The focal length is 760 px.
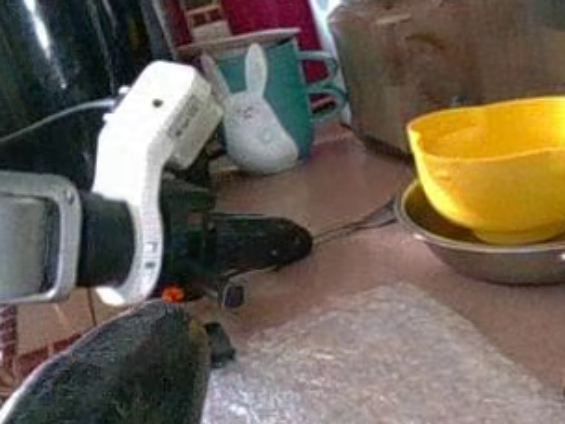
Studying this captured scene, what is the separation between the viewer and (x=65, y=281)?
35.1cm

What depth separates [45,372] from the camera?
3.05 inches

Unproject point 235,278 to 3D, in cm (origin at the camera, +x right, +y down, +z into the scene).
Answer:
(-2.8, 4.0, 45.4)

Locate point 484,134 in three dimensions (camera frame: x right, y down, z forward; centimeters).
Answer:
(12.4, -4.8, 45.2)

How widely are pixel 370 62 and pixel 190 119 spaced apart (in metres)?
0.203

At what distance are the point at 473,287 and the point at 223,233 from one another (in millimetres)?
135

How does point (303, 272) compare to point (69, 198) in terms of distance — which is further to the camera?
point (303, 272)

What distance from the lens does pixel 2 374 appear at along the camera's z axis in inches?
16.97

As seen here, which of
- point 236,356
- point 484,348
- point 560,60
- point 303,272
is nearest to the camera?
point 484,348

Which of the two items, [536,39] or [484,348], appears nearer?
[484,348]

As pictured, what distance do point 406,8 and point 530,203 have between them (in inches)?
8.11

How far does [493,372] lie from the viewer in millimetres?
268

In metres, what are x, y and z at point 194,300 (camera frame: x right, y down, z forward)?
(-0.048, 0.050, 0.422)

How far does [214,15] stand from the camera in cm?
93.9

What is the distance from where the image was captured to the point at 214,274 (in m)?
0.404

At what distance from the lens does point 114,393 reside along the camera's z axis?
0.073 metres

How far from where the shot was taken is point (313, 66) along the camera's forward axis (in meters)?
0.645

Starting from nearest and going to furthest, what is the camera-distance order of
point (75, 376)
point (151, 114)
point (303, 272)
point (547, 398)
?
point (75, 376), point (547, 398), point (151, 114), point (303, 272)

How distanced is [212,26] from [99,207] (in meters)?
0.600

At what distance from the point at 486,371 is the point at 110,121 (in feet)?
0.749

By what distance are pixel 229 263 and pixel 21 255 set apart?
4.35 inches

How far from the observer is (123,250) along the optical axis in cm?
36.8

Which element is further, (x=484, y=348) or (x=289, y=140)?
(x=289, y=140)
